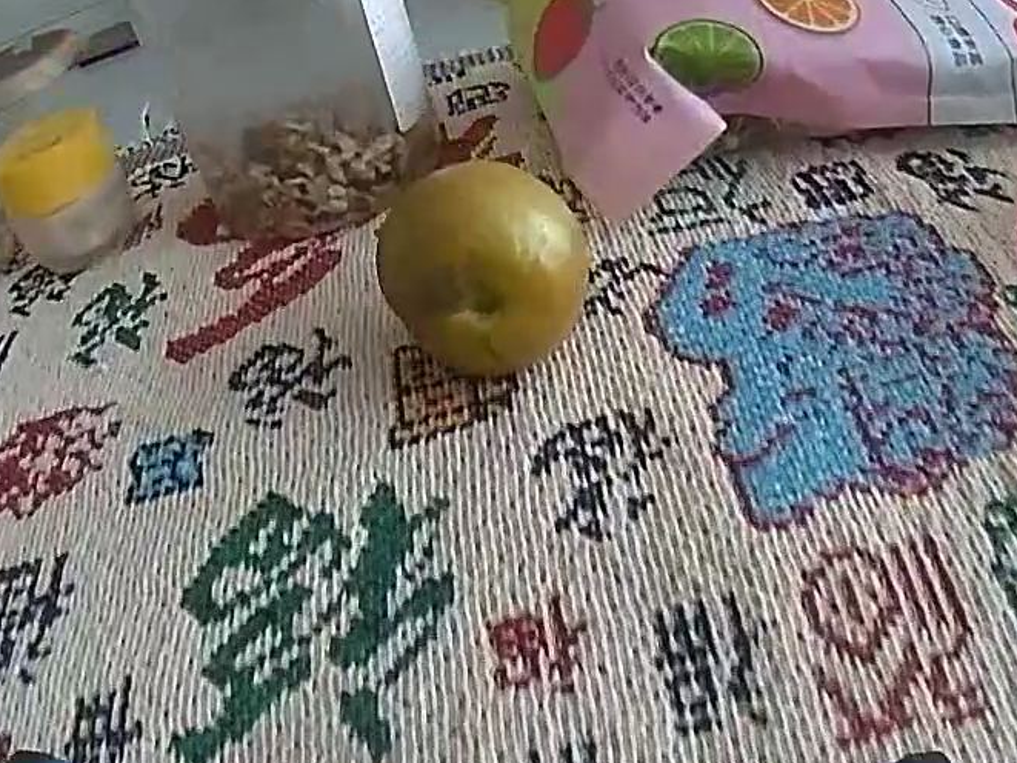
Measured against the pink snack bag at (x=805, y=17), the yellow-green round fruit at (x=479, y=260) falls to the left in the image.
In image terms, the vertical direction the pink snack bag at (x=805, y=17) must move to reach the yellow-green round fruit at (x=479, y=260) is down.
